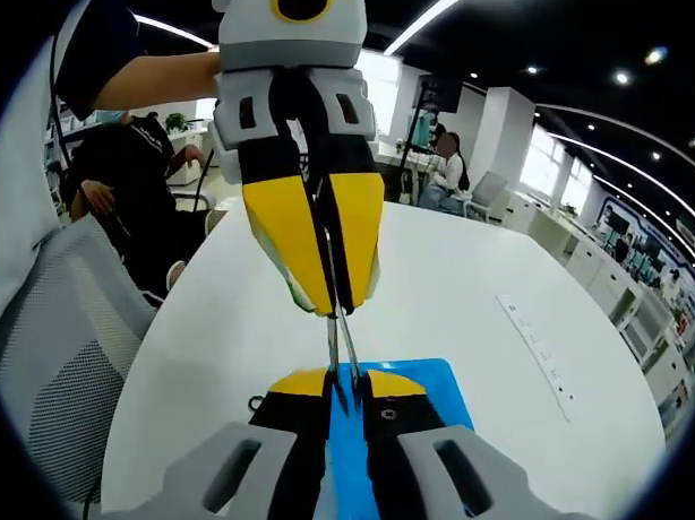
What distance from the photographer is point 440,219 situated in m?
0.73

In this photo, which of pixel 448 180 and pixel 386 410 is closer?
pixel 386 410

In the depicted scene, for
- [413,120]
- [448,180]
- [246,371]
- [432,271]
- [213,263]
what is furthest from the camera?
[448,180]

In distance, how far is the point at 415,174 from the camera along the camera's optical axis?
7.032 feet

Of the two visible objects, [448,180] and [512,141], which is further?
[512,141]

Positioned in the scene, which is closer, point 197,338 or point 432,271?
point 197,338

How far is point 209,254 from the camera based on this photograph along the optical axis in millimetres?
362

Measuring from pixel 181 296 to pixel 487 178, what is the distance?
2.60m

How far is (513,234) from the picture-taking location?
82.5cm

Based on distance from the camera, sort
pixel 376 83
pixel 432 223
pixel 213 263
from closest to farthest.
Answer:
pixel 213 263 < pixel 432 223 < pixel 376 83

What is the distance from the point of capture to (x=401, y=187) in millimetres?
2248

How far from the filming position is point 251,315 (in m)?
0.28

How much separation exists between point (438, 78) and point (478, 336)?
1928mm

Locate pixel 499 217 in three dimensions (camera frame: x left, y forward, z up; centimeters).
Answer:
(-264.4, 351.3, 74.8)

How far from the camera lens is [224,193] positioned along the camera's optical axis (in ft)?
8.20

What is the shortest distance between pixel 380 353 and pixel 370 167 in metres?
0.24

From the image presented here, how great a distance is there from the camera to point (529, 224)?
2.30 m

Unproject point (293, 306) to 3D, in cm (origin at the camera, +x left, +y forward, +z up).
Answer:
(7.2, 30.8, -6.2)

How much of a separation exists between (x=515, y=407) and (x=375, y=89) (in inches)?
178.00

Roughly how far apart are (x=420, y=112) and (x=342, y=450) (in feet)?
6.84

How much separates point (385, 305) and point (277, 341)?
6.46 inches

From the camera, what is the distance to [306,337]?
0.888ft

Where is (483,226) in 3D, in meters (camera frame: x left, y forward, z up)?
(-0.516, 0.796, 0.128)
